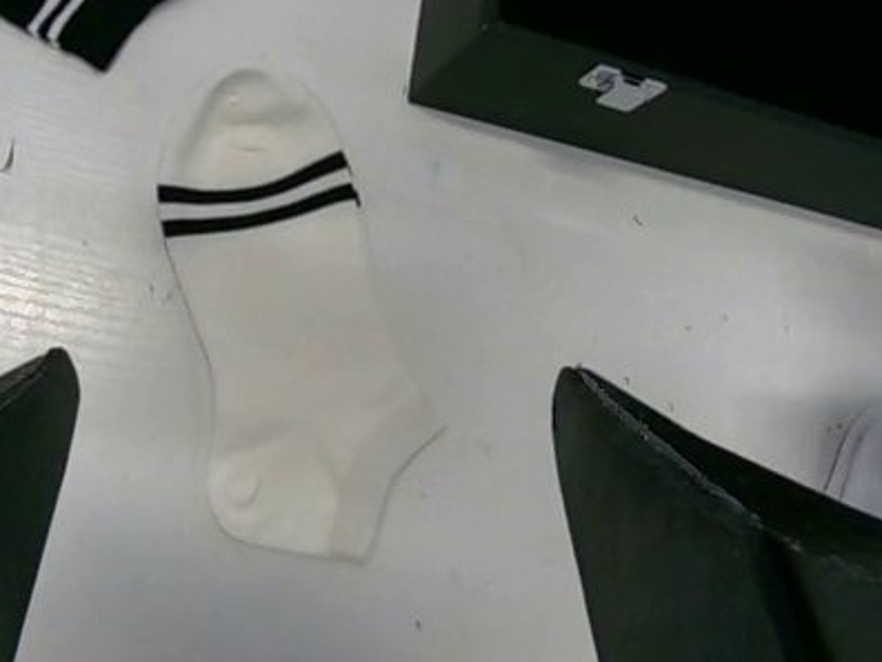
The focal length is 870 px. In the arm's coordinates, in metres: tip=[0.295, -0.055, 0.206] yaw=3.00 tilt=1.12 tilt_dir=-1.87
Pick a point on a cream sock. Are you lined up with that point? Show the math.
Cream sock: pixel (283, 329)
Spot straight below the gripper: (168, 427)
Error right in the picture: about 0.042 m
Error up in the picture: about 0.039 m
Picture right, in the arm's axes = (cos(yaw), sin(yaw)) = (cos(3.00), sin(3.00)) = (-0.990, 0.141)
Picture up, in the arm's axes = (-sin(yaw), cos(yaw)) = (-0.141, -0.990)
Move = error right * picture right + error up * picture up = 0.042 * (-0.990, 0.141) + 0.039 * (-0.141, -0.990) = (-0.047, -0.033) m
Target = tip + move = (0.295, -0.055) + (-0.047, -0.033) = (0.248, -0.088) m
Distance to move = sqrt((-0.047)^2 + (-0.033)^2) = 0.057 m
Lined up (within 0.02 m)? 0.057 >= 0.02, so no
